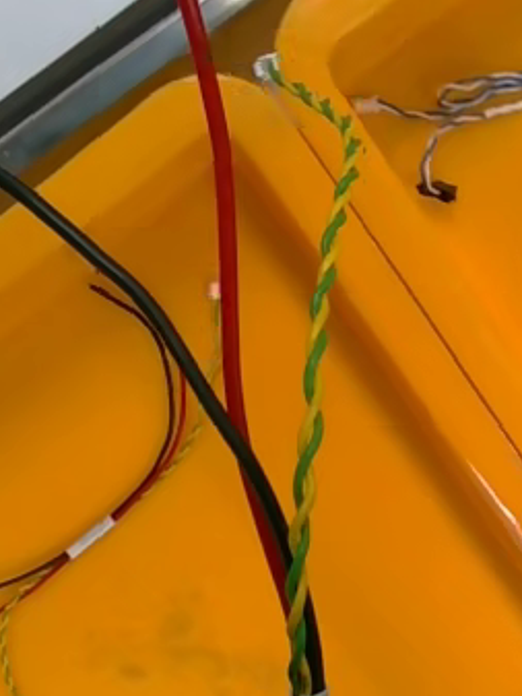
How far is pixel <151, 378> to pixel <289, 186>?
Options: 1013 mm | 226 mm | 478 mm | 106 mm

106 mm

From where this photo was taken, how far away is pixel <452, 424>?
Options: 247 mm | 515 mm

247 mm

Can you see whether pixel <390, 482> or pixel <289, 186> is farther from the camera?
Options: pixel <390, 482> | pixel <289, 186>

pixel <390, 482>

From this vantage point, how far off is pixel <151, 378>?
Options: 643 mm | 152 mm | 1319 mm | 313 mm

313 mm

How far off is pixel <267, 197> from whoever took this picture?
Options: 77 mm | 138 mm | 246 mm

246 mm

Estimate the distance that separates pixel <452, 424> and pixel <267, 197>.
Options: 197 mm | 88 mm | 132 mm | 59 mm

88 mm

